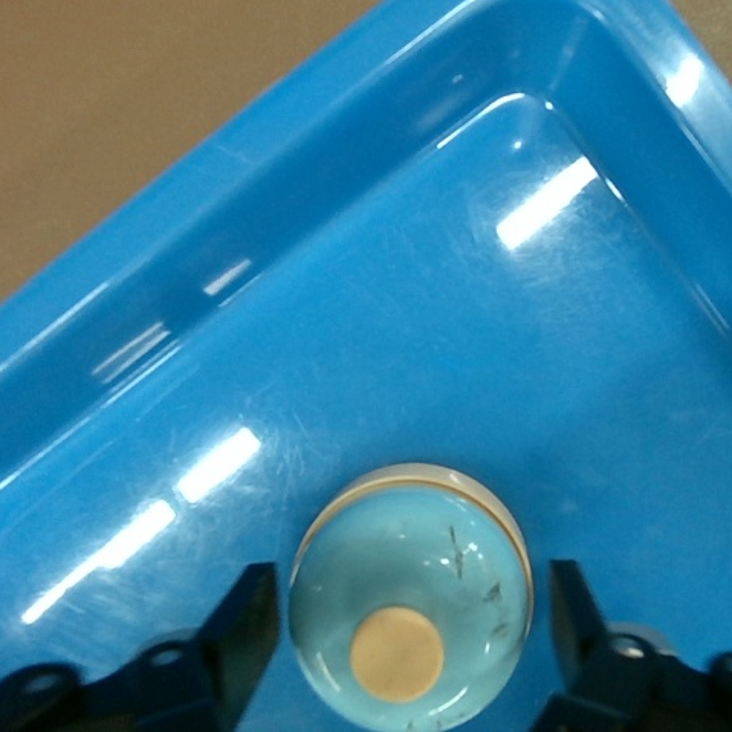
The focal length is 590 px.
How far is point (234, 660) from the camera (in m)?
0.122
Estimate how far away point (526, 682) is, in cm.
16.9
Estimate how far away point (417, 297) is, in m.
0.165
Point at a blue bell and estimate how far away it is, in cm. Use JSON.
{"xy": [411, 596], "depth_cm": 13.0}
